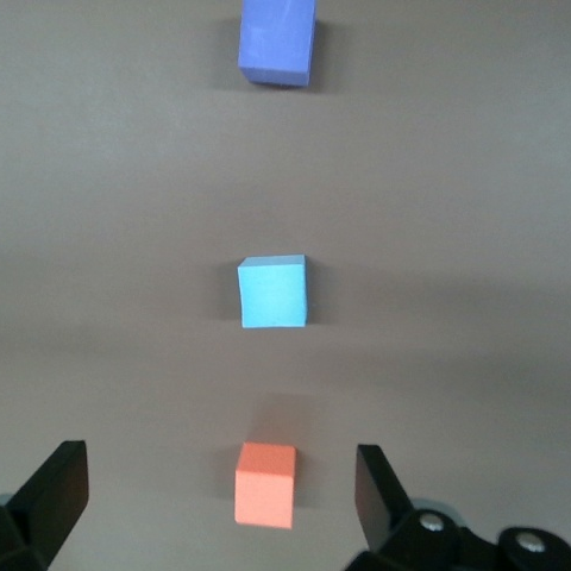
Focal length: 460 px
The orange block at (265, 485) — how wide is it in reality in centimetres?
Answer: 6.3 centimetres
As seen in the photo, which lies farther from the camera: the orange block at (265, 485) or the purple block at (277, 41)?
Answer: The orange block
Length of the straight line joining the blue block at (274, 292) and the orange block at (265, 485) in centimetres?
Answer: 21.4 centimetres
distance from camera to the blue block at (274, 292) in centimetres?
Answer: 42.8 centimetres
